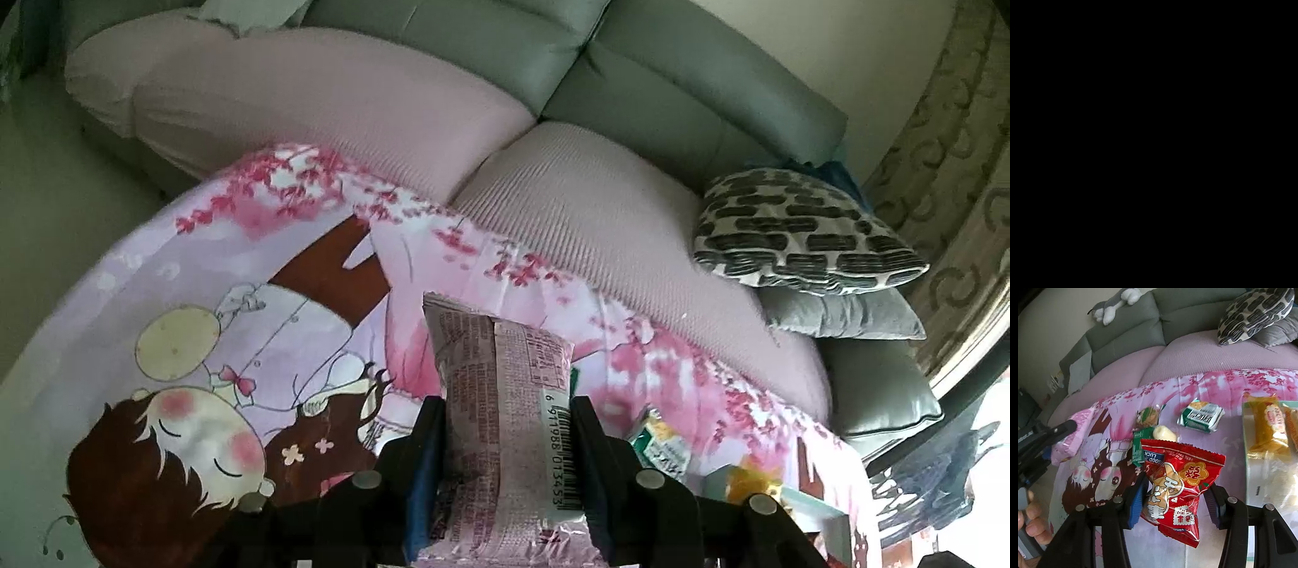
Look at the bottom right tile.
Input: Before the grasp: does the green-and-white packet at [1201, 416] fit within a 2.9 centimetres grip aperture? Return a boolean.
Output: false
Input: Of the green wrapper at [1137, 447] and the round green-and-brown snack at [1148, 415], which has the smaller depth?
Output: the green wrapper
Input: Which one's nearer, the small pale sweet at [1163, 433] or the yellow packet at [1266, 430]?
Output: the yellow packet
